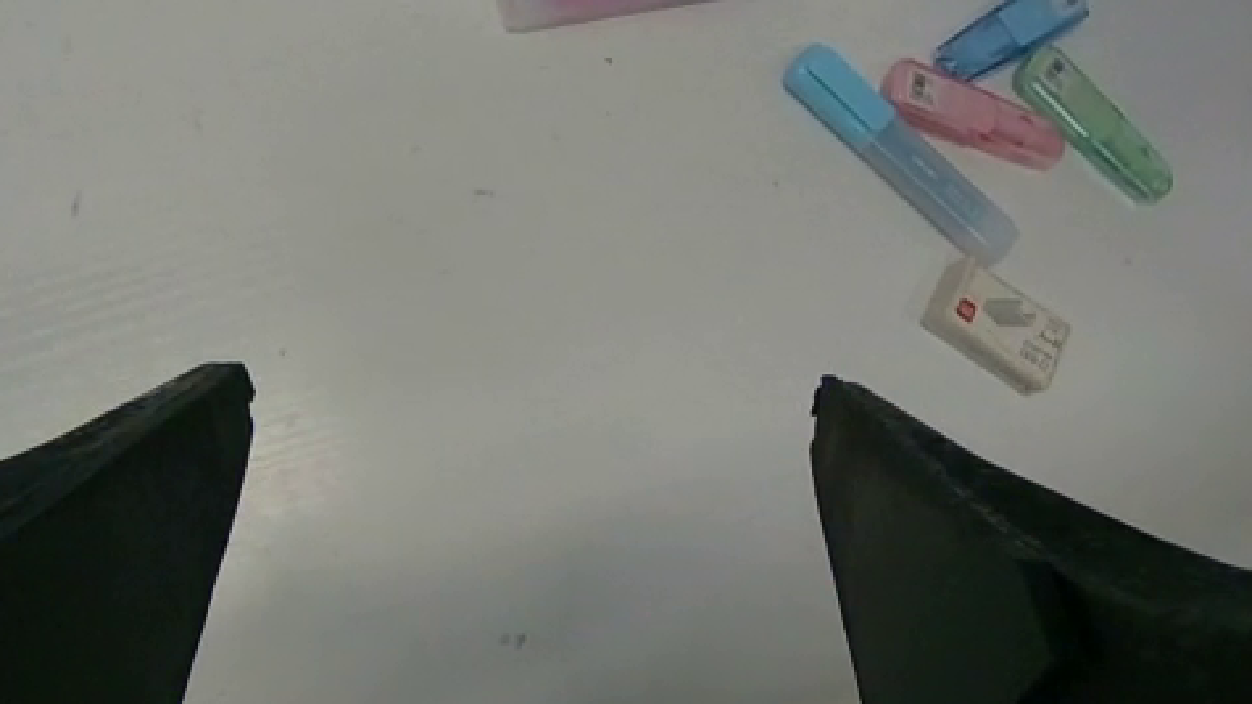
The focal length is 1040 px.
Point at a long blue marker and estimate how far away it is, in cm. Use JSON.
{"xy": [897, 154], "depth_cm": 42.1}
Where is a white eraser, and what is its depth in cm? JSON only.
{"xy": [997, 322], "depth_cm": 41.1}
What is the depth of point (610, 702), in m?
0.356
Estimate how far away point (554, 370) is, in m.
0.380
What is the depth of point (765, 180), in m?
0.419
